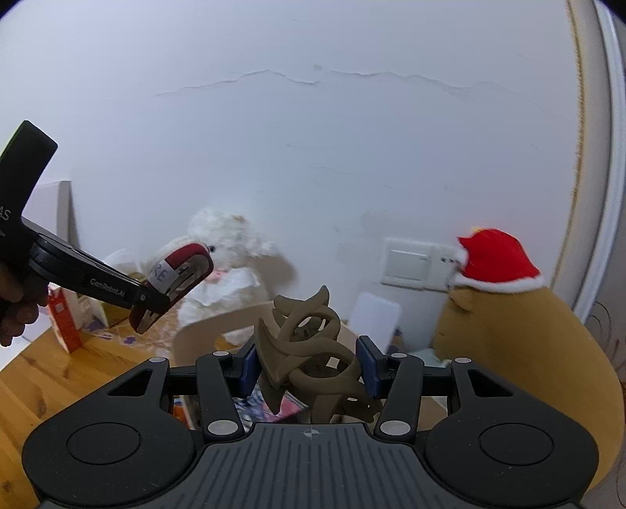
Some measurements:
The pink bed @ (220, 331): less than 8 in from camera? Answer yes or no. not found
Estimate the distance from the camera to the surface at (376, 333). I need it in inches. 15 in
Give the 3D distance separating the surface at (299, 137) and the box @ (219, 329). I need it in inches. 13 in
What distance is the red carton from the camera at (inches)? 15 in
